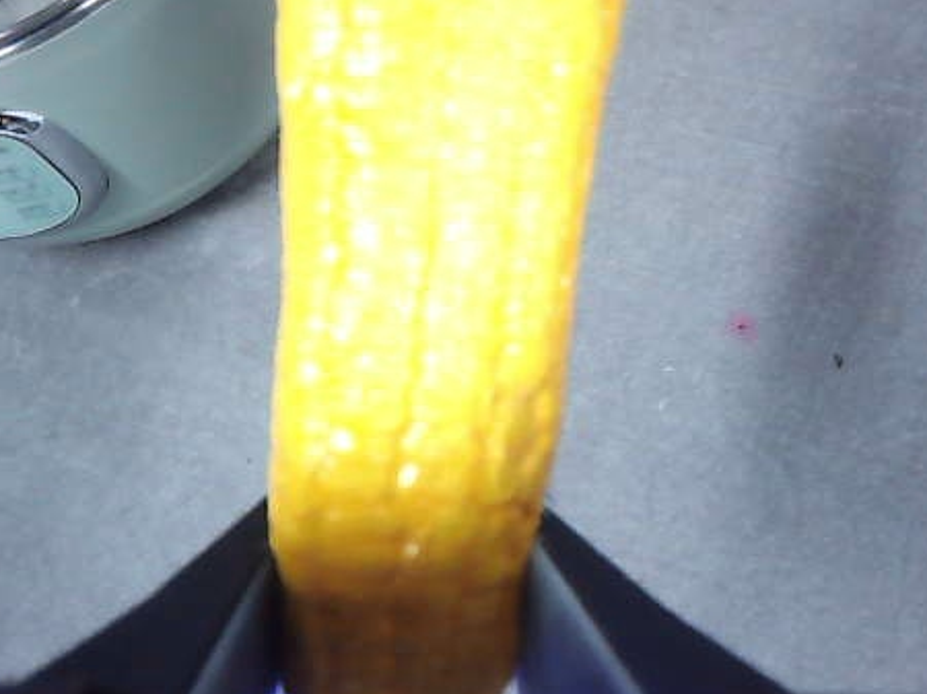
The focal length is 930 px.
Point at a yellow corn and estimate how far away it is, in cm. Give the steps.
Location: (435, 215)
Endpoints: (281, 315), (572, 316)
Size in the image = √((572 - 281)² + (316 - 315)²) = 291 px
True size ≈ 3.1 cm
Distance from the camera = focal length · true size / size in the image = 930 · 3.1 / 291 = 9.9 cm
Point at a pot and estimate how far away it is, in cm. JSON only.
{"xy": [149, 134], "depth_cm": 35.0}
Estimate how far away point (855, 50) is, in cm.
39.9
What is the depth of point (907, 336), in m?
0.357
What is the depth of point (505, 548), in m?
0.106
